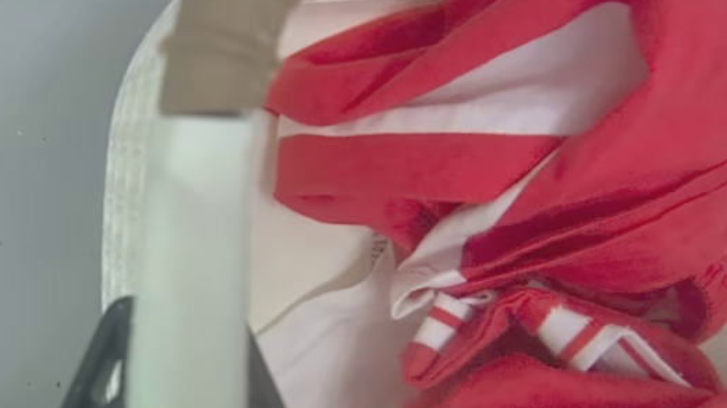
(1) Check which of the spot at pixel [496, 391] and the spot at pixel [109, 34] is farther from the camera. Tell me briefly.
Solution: The spot at pixel [109, 34], by depth.
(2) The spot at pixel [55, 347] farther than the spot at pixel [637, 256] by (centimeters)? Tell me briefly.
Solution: It's 16 centimetres farther away.
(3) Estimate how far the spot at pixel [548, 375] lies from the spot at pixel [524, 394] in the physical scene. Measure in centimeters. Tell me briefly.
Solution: About 1 centimetre apart.
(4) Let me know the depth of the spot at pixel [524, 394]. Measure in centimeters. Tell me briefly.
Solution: I'd estimate 23 centimetres.
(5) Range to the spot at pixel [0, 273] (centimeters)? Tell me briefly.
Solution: That's 38 centimetres.
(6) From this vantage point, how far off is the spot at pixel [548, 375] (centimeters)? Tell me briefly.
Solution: I'd say 23 centimetres.
